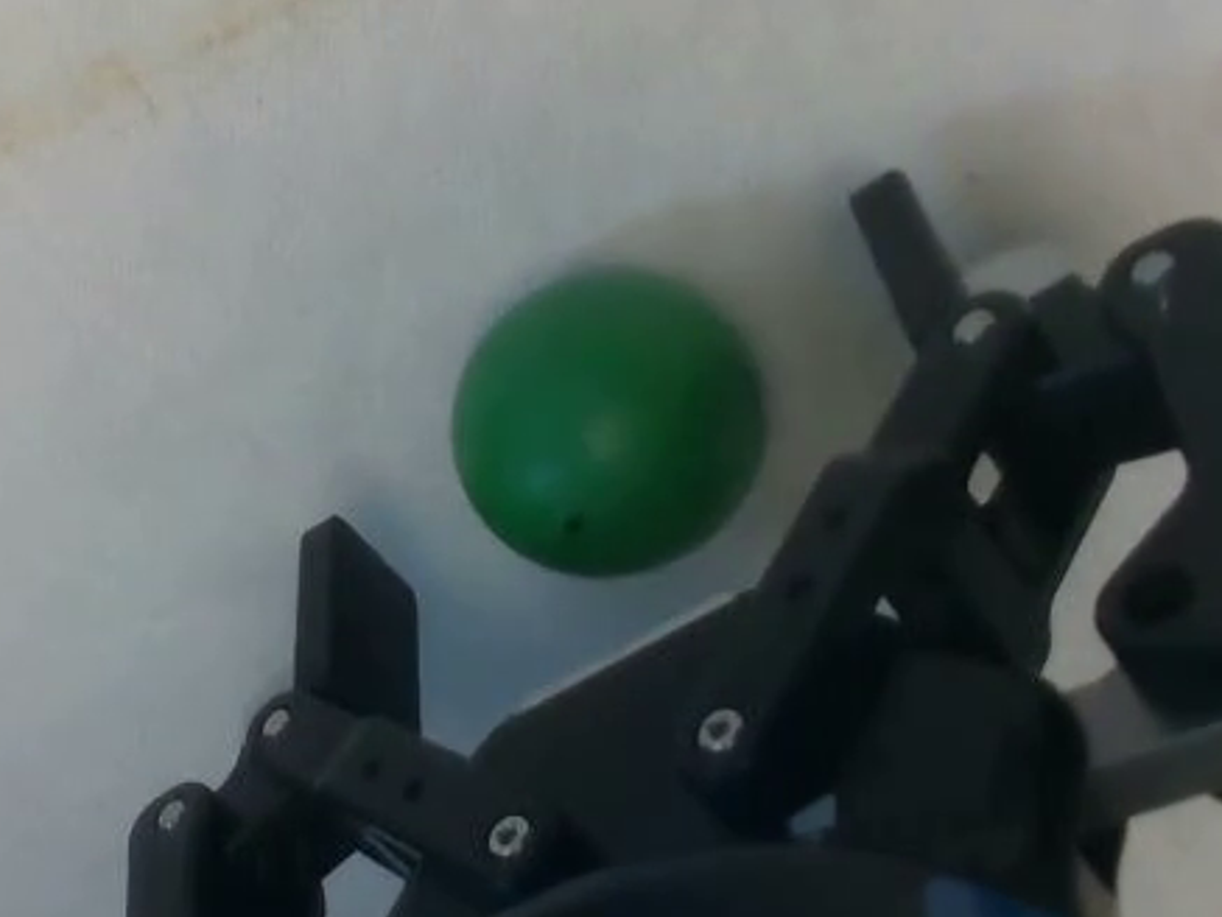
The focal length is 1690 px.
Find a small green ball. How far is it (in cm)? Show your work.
Position in the image: (611, 431)
Edges: (499, 535), (720, 313)
Apparent size = √((720 - 499)² + (535 - 313)²) = 313 px
Actual size ≈ 4.2 cm
Depth = focal length · actual size / apparent size = 1690 · 4.2 / 313 = 22.7 cm
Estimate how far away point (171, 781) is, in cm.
33.5
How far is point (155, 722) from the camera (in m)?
0.33
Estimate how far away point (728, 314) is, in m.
0.25
